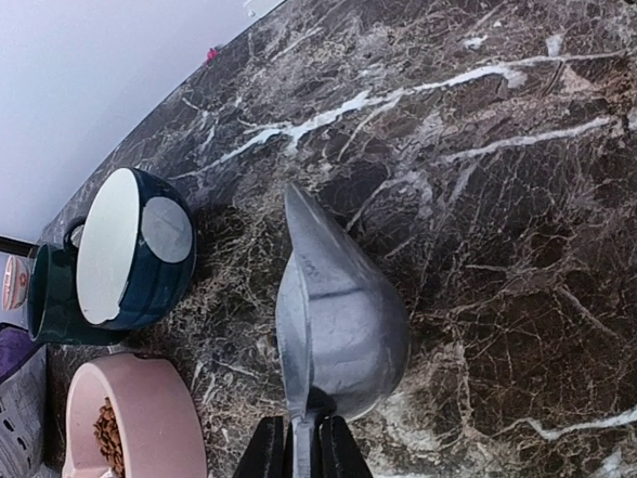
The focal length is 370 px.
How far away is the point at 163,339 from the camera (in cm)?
26.3

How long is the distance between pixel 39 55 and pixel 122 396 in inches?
14.19

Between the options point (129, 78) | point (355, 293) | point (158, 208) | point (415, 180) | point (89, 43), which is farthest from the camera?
point (129, 78)

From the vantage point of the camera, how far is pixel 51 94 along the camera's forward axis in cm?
34.4

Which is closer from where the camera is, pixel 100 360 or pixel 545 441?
pixel 545 441

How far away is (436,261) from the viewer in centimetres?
15.6

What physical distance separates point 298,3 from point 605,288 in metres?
0.284

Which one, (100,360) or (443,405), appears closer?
(443,405)

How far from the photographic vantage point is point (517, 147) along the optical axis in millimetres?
143

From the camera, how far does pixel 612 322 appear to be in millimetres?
106

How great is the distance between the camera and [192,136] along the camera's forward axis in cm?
30.2

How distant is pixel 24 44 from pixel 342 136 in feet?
1.191

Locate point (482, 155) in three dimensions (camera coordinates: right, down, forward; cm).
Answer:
(7.3, -3.7, 15.2)

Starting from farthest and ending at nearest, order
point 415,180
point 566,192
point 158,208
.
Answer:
point 158,208
point 415,180
point 566,192

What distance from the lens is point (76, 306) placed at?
0.248 metres

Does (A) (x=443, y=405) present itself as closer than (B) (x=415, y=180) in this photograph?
Yes

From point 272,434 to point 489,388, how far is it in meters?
0.094

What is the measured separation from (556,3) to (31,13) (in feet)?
1.398

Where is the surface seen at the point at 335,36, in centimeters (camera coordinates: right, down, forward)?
(1.2, -13.6, 22.5)

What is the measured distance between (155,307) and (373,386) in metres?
0.166

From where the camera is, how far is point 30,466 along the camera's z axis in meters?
0.306

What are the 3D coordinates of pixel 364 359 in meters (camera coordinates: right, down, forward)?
(0.012, 0.031, 0.091)

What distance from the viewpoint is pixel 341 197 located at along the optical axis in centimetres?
19.3
